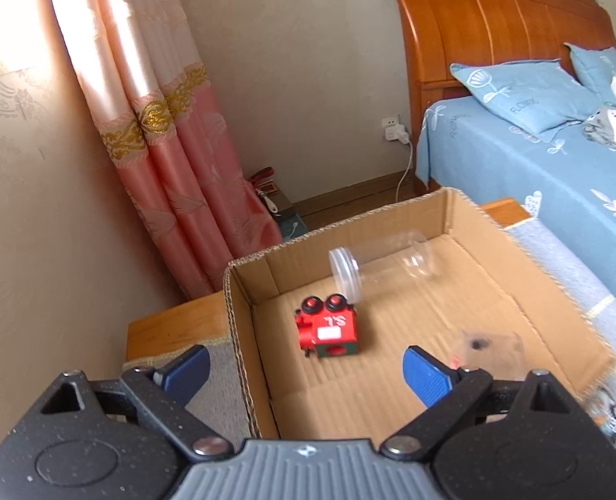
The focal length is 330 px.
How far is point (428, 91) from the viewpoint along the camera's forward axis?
1.03 metres

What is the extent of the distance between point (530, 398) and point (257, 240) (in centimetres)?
90.8

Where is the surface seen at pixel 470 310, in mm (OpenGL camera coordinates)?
(153, -56, -280)

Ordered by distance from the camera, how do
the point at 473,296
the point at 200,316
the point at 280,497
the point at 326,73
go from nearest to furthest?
the point at 280,497 < the point at 473,296 < the point at 200,316 < the point at 326,73

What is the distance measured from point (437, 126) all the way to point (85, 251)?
3.539ft

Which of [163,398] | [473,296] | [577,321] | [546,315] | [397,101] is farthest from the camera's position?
[397,101]

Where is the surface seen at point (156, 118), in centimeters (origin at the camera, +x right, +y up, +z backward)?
(-22.1, 19.7, -41.9)

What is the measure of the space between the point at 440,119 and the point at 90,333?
1.11 meters

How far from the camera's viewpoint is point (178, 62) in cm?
57.1

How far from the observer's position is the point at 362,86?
1151 mm

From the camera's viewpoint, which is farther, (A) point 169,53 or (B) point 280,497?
(A) point 169,53

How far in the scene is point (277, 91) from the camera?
108.2cm

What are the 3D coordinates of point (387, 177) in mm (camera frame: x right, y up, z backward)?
(355, 329, -1420)

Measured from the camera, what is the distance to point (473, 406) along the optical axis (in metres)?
0.07

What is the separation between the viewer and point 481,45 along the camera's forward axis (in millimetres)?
953

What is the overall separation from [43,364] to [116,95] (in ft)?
1.19

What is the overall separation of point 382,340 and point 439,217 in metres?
0.16

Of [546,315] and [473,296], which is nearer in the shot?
[546,315]

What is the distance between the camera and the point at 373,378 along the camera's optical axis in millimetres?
250

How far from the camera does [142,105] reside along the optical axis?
403 millimetres

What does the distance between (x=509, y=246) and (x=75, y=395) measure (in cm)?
31.7

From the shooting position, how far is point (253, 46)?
961 mm

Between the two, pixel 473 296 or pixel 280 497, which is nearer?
pixel 280 497
